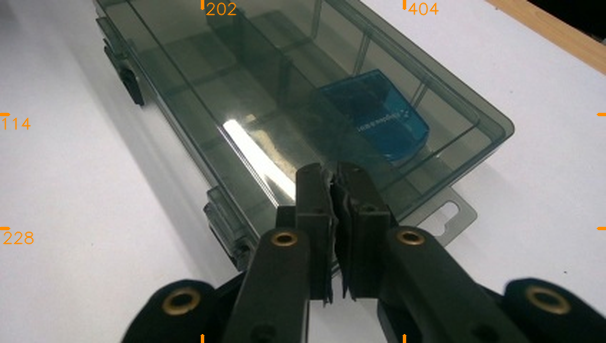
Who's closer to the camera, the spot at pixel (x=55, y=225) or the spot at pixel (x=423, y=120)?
Going with the spot at pixel (x=55, y=225).
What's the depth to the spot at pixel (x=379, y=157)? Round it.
16 centimetres from the camera.
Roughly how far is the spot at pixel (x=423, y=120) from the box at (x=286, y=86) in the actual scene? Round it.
Just about 8 centimetres.
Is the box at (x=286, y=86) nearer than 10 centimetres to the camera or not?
No
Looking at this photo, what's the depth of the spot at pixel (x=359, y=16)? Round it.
The depth is 19 centimetres.
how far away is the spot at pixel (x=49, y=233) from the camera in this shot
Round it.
Somewhere near 14 centimetres.
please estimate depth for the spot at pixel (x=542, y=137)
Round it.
The camera is 22 centimetres from the spot at pixel (x=542, y=137).
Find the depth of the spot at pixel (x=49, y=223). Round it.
The camera is 14 centimetres from the spot at pixel (x=49, y=223).
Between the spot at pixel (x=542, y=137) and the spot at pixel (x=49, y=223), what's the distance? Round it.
approx 30 centimetres
